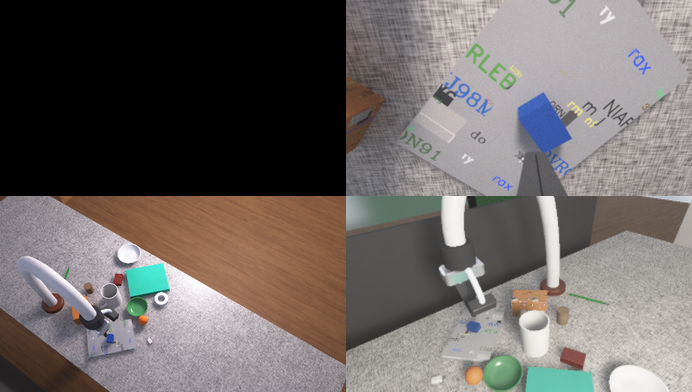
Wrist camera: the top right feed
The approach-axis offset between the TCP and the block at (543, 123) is 2.0 centimeters.
